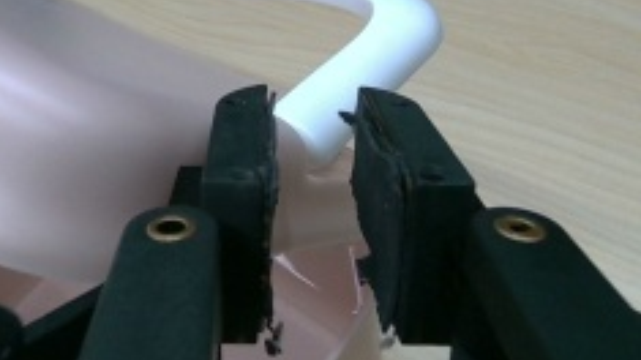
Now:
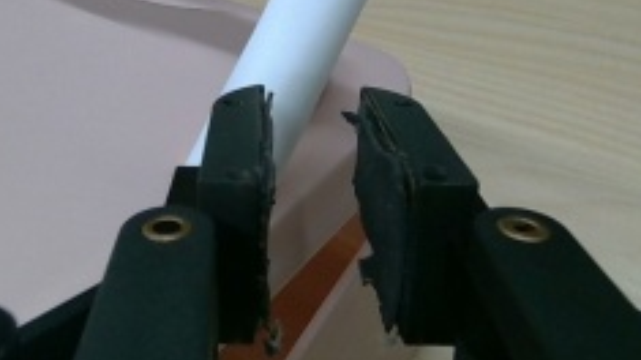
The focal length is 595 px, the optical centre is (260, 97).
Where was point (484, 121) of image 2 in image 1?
hidden
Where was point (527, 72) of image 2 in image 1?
[483, 156]
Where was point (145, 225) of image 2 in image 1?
on the gripper
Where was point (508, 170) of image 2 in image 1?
hidden
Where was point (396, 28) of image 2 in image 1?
hidden
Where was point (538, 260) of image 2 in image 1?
on the gripper
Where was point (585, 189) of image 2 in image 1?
hidden
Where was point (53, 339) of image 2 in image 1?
on the gripper
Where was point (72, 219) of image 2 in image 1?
hidden
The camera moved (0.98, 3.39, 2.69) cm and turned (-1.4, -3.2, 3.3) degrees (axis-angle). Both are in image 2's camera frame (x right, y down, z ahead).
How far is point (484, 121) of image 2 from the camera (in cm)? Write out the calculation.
In image 1: hidden, so can't triangulate
Depth by eye ≈ 32.4 cm
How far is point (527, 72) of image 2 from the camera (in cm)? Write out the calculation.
In image 1: (483, 156)
Lens distortion: small
With the camera's turn undone = (483, 156) rotated by (1.4, 3.2, -3.3) degrees = (524, 128)
Parallax in y = 128 − 72 = 56 px
Pixels from centre = 128 − 97 = 31 px
Depth = (focal length × move down − pixels from centre × move ahead) ÷ parallax = (595 × 3.39 − 31 × 2.69) ÷ 56 = (2017.05 − 83.39) ÷ 56 = 1933.66 ÷ 56 = 34.5 cm
